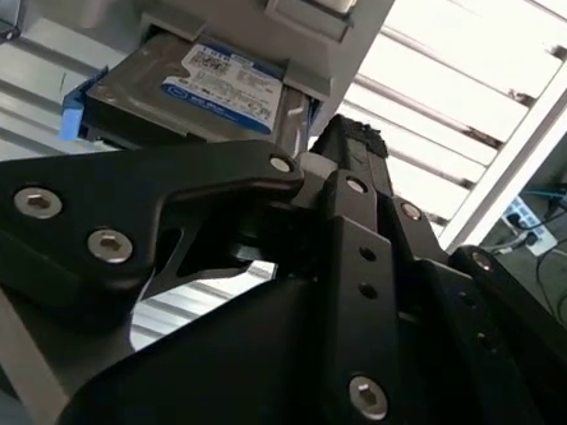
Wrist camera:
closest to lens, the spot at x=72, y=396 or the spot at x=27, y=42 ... the spot at x=72, y=396
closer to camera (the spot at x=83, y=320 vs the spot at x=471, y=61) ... the spot at x=83, y=320
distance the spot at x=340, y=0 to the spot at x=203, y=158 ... 0.253 m
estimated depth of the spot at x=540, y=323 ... 0.102 m
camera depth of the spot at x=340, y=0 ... 0.316 m
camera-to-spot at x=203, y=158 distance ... 0.103 m
